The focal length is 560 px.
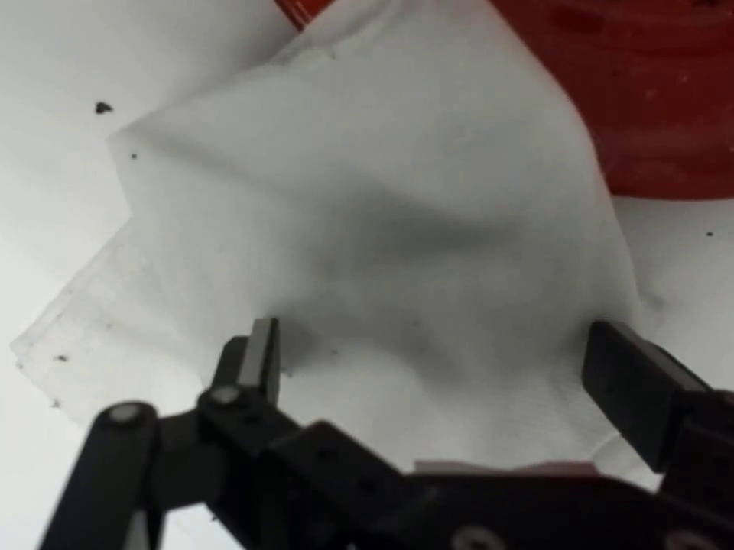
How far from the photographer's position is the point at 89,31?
0.555 feet

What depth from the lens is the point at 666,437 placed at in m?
0.13

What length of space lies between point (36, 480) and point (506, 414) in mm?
185

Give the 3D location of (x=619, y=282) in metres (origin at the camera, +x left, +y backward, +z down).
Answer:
(-0.068, -0.157, 0.002)

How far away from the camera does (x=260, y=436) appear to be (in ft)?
0.33

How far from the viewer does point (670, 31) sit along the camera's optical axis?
5.92 inches

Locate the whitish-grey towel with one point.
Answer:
[370,152]

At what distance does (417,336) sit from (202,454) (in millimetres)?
77

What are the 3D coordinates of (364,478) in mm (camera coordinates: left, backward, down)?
(1, -86, 31)

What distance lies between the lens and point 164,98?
0.574 feet

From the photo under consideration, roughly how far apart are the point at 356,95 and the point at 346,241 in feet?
0.13

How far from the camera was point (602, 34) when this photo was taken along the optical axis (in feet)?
0.49

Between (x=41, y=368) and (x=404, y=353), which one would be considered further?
(x=41, y=368)

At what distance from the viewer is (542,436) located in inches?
6.77

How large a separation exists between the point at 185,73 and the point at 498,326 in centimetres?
12.2

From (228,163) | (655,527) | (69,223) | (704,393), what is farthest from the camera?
(69,223)

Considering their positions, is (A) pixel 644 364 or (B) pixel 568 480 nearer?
(B) pixel 568 480

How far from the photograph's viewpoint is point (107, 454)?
9.3 centimetres
